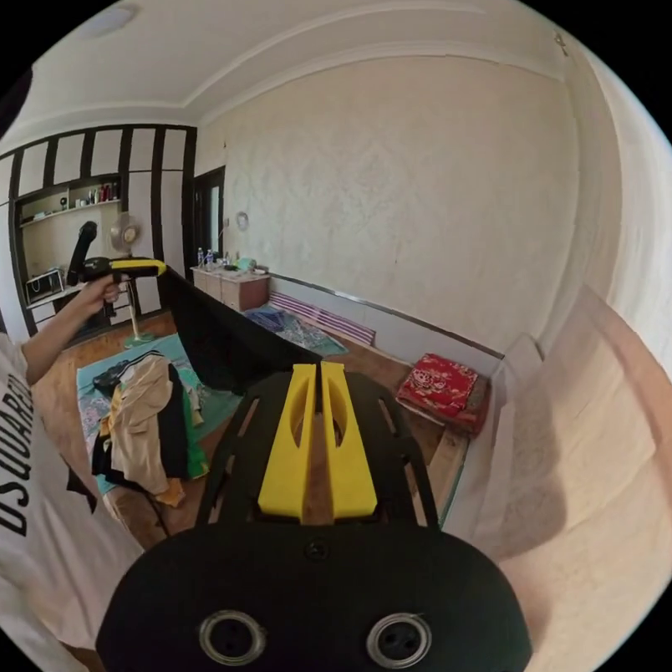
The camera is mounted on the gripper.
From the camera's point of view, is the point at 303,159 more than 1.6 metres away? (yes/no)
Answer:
yes
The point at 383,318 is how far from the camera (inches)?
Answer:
roughly 128.0 inches
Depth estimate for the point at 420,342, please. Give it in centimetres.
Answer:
roughly 299.1 centimetres
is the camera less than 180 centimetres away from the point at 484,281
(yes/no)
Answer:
no
